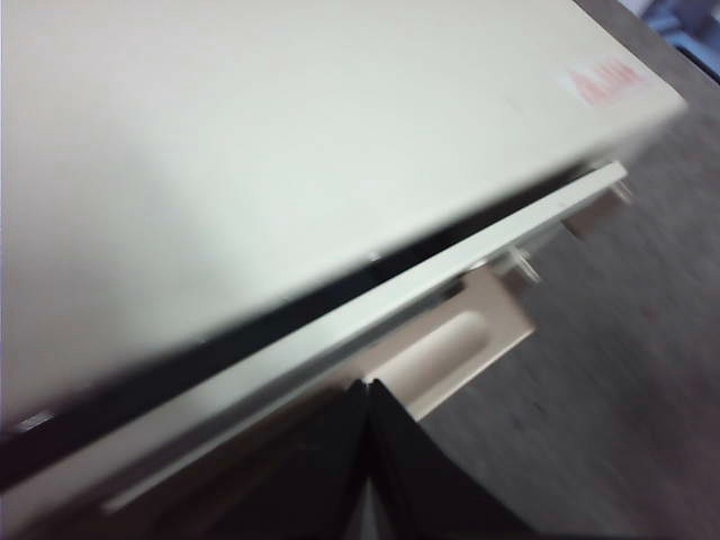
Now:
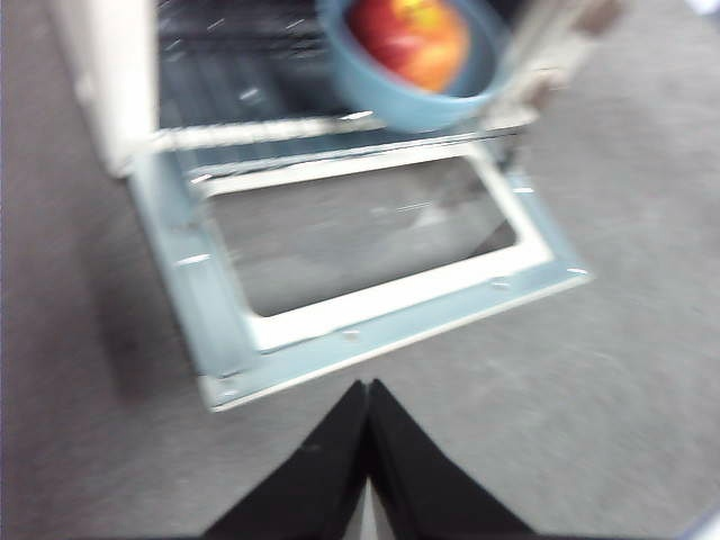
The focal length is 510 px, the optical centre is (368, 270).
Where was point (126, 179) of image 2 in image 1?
out of view
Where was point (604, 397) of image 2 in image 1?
out of view
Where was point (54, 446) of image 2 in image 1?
out of view
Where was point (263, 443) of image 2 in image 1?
out of view
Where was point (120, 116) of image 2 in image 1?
out of view
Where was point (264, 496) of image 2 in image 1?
on the gripper
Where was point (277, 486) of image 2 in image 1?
on the gripper
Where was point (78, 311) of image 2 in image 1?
out of view
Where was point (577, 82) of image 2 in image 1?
hidden
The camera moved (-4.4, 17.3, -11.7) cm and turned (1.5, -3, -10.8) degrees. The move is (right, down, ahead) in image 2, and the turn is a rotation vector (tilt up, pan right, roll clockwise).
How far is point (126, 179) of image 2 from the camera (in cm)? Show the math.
In image 1: out of view, so can't triangulate
Depth by eye ≈ 34.9 cm
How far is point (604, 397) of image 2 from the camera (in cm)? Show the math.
In image 1: out of view, so can't triangulate
Depth by eye ≈ 39.8 cm
